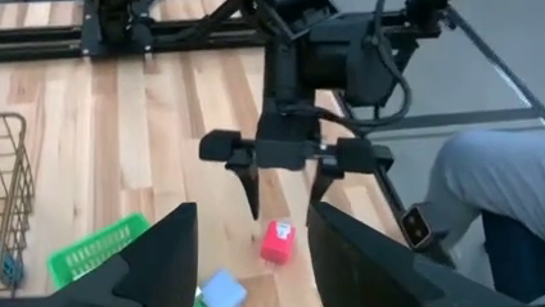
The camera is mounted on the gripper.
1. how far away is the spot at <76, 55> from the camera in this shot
697 millimetres
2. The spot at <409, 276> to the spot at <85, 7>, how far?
837 millimetres
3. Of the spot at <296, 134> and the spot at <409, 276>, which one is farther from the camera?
The spot at <296, 134>
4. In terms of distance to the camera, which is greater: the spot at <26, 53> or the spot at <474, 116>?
The spot at <474, 116>
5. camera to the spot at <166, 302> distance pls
66 millimetres
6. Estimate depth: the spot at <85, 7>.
753 millimetres
